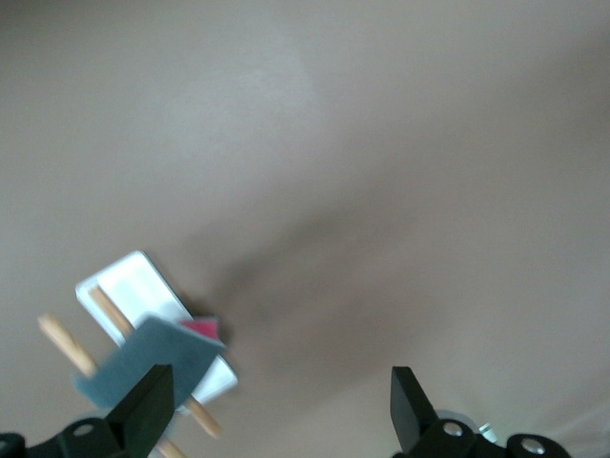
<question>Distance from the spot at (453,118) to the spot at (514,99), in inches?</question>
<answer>About 3.6 in apart.</answer>
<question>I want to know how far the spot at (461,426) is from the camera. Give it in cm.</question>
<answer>It's about 10.4 cm away.</answer>
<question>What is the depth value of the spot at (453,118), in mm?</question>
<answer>I'd say 507 mm.</answer>
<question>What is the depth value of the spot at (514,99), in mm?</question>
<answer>511 mm or so.</answer>
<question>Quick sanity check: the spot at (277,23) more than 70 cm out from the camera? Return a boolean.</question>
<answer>false</answer>
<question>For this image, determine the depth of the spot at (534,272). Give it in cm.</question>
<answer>58.1 cm.</answer>
